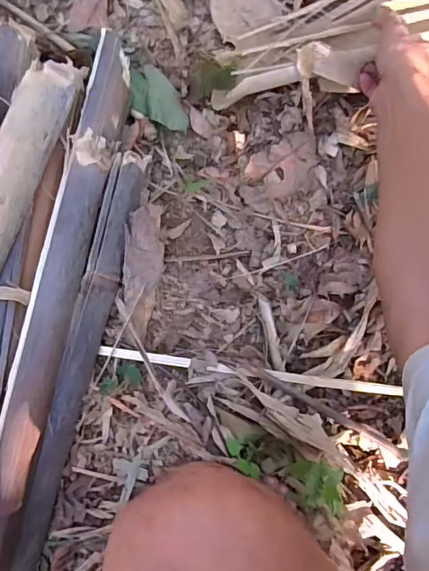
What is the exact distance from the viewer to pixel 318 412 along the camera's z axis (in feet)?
1.801

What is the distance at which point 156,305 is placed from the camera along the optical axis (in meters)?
0.561

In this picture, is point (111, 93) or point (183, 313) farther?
point (183, 313)

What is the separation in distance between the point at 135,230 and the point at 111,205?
37 mm

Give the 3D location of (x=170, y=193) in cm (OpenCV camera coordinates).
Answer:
(-5.3, -10.9, 57.2)

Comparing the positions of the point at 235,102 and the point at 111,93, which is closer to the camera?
the point at 111,93

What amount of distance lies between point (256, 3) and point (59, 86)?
28.9 cm

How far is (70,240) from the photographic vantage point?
49.3 centimetres

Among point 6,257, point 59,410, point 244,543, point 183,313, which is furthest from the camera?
point 183,313

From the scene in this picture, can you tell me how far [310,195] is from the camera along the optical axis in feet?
1.948

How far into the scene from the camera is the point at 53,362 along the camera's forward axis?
500mm

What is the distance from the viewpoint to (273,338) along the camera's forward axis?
567 millimetres

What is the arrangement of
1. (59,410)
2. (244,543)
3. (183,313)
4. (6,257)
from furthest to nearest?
(183,313) > (59,410) > (6,257) > (244,543)

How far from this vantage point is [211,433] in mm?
566

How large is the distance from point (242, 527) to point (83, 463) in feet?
1.275

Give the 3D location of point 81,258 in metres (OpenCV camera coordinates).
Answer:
(-0.142, -0.028, 0.508)

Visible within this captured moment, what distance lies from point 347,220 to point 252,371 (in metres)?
0.224

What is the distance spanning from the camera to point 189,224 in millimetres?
572

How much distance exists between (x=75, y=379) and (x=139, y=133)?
0.294 meters

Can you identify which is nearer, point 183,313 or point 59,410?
point 59,410

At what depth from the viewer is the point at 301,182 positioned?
1.936ft

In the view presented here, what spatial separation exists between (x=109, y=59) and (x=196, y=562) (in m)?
0.464

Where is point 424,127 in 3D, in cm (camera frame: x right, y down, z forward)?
(18.9, -14.2, 44.1)
